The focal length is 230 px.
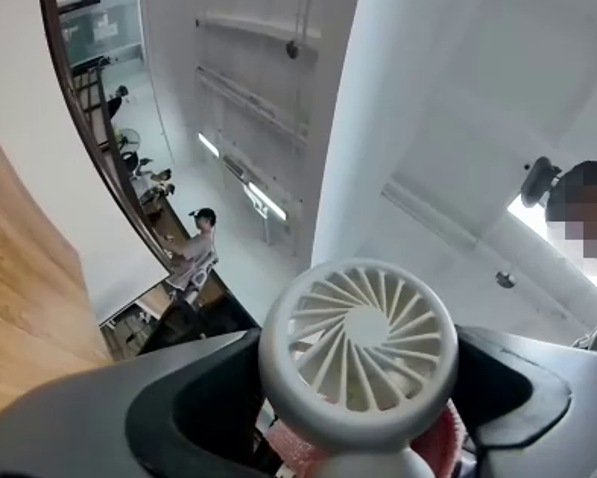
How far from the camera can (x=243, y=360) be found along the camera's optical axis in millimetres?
91

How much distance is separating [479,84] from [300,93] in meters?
2.538

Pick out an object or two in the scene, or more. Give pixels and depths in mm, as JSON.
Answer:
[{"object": "fan", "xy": [359, 349], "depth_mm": 87}]

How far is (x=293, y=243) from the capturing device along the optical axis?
4.941 meters

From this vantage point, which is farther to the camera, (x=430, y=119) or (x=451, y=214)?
(x=451, y=214)

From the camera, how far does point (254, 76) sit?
12.524 feet

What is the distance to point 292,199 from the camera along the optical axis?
467.8 centimetres

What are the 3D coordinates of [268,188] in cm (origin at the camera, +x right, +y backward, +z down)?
(-66.4, -490.1, -105.6)

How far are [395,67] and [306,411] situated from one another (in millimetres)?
1917

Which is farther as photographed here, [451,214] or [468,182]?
[451,214]

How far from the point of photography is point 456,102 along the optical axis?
1785 mm

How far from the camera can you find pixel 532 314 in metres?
2.004

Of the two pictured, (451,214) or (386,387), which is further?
(451,214)

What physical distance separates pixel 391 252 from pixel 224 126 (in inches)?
199.16

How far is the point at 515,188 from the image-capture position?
1726mm

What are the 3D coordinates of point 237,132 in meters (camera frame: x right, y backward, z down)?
(-1.507, -5.165, -2.457)

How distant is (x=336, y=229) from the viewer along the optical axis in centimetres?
262.5

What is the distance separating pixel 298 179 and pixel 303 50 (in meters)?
2.227
